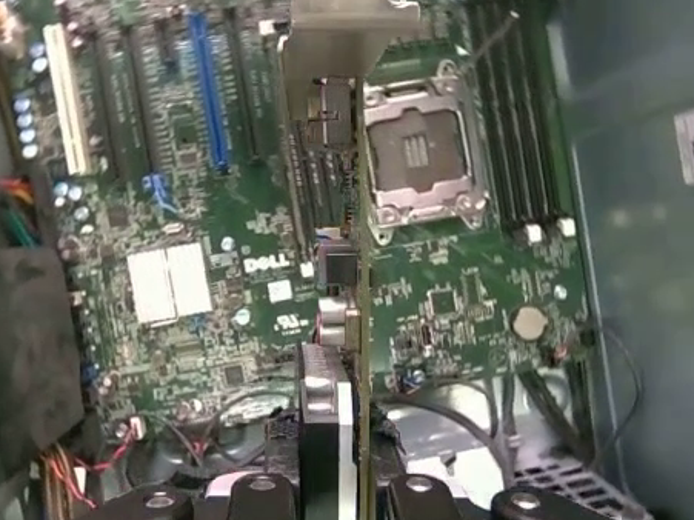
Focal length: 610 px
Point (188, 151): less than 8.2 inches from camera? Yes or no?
no
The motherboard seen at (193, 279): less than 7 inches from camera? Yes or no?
no
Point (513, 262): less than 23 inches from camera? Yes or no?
yes
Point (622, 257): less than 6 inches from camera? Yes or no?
no
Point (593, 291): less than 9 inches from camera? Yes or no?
no
